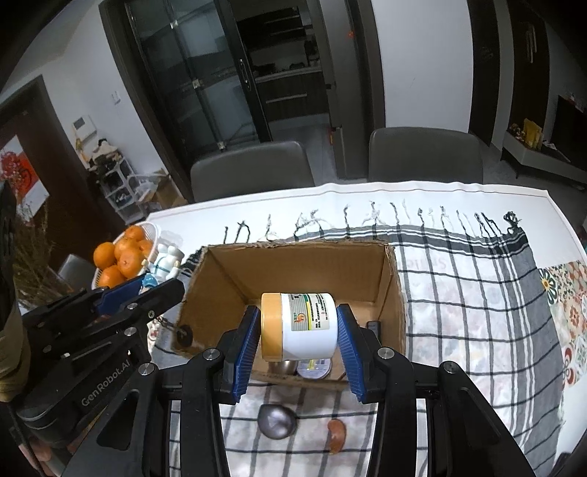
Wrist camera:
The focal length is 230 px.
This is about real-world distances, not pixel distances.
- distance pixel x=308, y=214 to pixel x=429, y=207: 28.3 cm
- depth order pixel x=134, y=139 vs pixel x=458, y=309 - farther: pixel x=134, y=139
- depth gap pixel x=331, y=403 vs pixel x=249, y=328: 16.4 cm
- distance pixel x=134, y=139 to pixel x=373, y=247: 181.0 cm
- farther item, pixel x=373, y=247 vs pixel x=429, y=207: pixel x=429, y=207
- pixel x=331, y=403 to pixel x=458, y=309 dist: 25.0 cm
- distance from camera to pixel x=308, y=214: 50.1 cm
